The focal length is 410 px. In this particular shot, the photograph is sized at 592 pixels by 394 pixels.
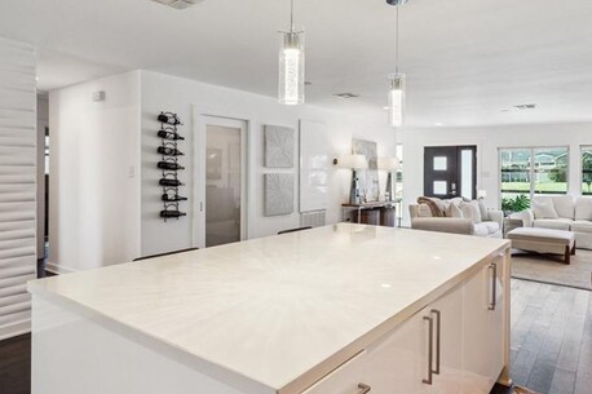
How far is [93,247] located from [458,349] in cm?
435

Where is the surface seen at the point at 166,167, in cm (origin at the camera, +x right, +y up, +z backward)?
(-136, 32, -450)

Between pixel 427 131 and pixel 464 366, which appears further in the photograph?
pixel 427 131

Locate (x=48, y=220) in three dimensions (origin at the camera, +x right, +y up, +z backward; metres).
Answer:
(-3.34, -0.30, -5.99)

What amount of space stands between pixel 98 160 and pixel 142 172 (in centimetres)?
80

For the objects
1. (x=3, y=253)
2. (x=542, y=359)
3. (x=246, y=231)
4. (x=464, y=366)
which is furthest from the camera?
(x=246, y=231)

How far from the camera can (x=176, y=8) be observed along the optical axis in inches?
105

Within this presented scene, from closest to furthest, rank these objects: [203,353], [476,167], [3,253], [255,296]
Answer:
[203,353] < [255,296] < [3,253] < [476,167]

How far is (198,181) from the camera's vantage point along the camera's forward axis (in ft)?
15.9

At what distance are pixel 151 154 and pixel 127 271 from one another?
2.84 meters

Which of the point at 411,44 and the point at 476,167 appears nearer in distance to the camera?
the point at 411,44

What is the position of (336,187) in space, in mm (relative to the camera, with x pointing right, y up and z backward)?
(705, 162, -6992)

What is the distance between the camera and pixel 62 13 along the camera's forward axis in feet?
9.25

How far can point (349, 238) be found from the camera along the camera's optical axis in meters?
2.62

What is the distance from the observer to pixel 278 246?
2393mm

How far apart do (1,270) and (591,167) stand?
9.32 metres

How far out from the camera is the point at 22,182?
3592 mm

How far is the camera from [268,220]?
5706mm

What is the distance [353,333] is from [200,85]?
4312 millimetres

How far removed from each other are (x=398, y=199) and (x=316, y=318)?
29.2ft

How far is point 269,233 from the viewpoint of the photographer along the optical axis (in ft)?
19.1

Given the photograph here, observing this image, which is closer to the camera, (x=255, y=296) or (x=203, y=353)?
(x=203, y=353)

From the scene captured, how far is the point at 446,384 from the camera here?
1.63 meters
